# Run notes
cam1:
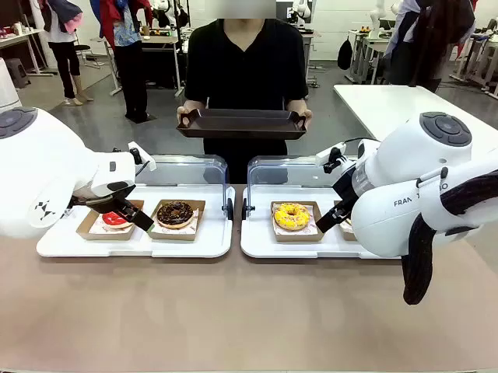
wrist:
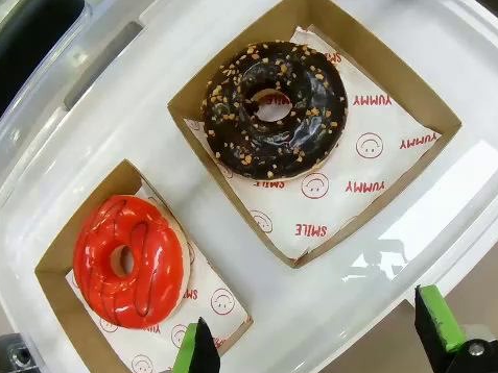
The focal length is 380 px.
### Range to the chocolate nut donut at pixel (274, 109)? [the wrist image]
about 24.9 centimeters

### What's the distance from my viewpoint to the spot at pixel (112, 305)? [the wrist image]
about 23.7 centimeters

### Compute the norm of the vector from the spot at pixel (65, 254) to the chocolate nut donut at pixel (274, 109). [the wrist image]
about 19.8 centimeters

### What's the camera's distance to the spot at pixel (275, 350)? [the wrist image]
about 22.9 centimeters

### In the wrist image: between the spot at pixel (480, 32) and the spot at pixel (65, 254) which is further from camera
the spot at pixel (65, 254)

